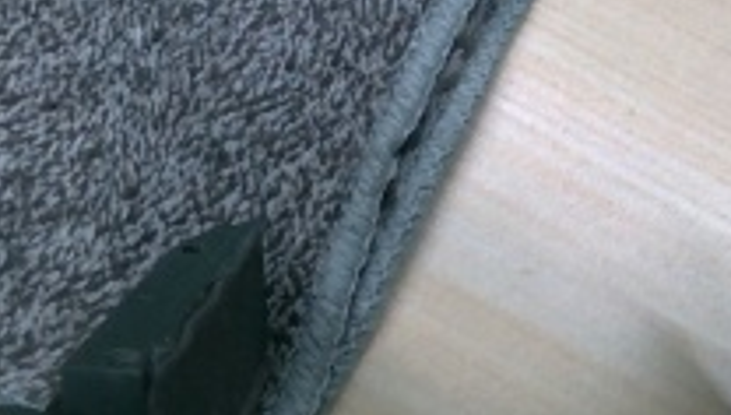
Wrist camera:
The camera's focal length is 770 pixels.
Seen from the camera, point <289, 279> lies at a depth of 105 millimetres.
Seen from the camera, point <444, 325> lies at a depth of 112 millimetres.
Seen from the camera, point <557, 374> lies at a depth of 108 millimetres.
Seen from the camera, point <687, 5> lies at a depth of 133 millimetres.
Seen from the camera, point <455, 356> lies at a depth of 110 millimetres.
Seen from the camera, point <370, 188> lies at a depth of 116 millimetres.
